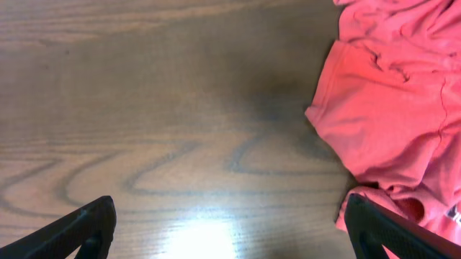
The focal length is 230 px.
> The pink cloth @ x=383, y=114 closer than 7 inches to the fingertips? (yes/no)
no
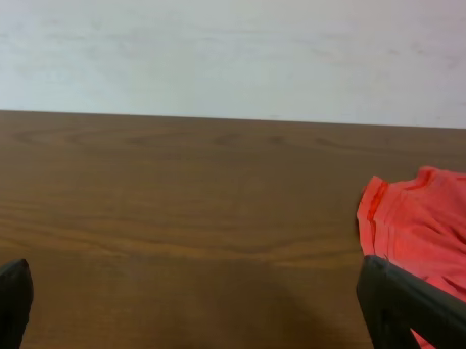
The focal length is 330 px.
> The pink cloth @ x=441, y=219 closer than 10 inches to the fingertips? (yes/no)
no
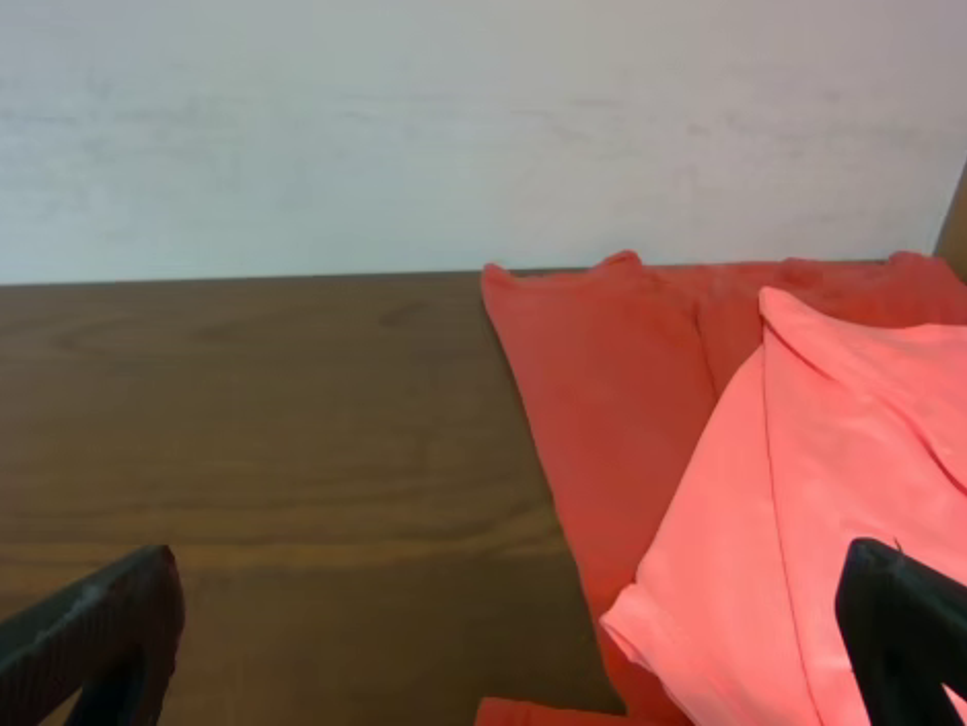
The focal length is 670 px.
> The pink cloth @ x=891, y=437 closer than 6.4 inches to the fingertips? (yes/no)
no
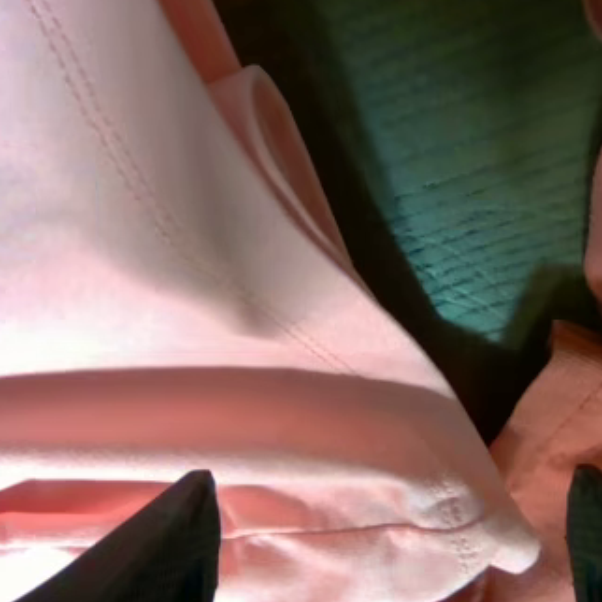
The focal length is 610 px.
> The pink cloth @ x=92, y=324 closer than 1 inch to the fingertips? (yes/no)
no
